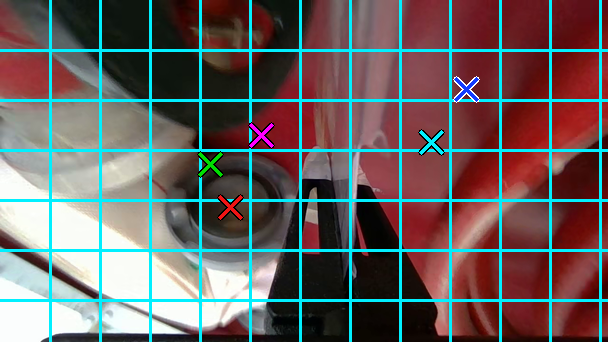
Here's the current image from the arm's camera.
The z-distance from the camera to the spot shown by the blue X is 17.3 centimetres.
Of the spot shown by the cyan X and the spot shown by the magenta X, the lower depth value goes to the spot shown by the cyan X.
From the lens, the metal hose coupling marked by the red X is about 23.5 centimetres away.
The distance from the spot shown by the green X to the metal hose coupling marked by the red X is 3.7 centimetres.
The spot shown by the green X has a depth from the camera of 23.9 centimetres.
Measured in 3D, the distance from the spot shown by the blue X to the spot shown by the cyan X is 4.6 centimetres.
